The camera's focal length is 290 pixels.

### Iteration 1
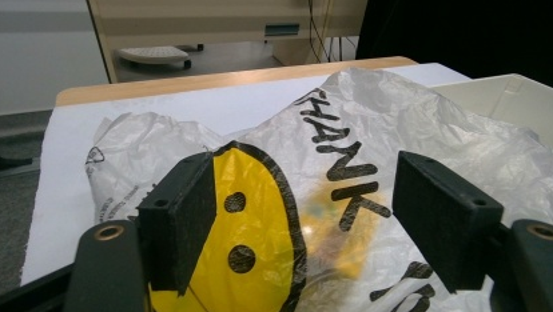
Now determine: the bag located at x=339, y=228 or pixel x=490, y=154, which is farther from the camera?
pixel x=490, y=154
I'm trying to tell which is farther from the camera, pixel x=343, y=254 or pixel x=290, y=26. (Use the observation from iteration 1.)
pixel x=290, y=26

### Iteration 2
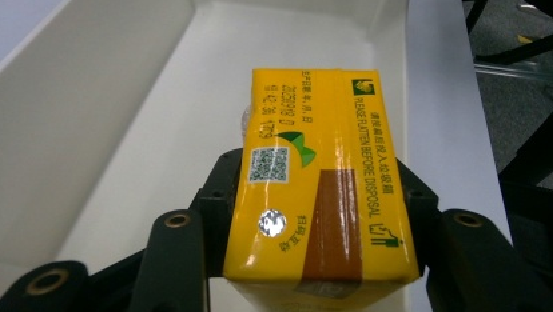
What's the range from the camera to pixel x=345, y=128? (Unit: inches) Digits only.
2.8
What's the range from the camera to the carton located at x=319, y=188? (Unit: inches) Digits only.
2.5
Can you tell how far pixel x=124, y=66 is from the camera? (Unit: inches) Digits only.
7.8
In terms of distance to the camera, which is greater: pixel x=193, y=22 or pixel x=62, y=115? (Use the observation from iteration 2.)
pixel x=193, y=22
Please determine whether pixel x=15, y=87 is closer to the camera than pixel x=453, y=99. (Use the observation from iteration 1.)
No
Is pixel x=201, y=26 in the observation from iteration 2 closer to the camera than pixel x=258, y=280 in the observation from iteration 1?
No
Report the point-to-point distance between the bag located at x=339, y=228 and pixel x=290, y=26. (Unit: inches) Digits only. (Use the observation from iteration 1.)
62.8
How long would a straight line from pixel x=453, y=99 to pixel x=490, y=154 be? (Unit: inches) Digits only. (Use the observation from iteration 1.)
11.9
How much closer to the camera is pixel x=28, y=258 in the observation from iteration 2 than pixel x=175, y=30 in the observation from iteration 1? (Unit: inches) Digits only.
46.9
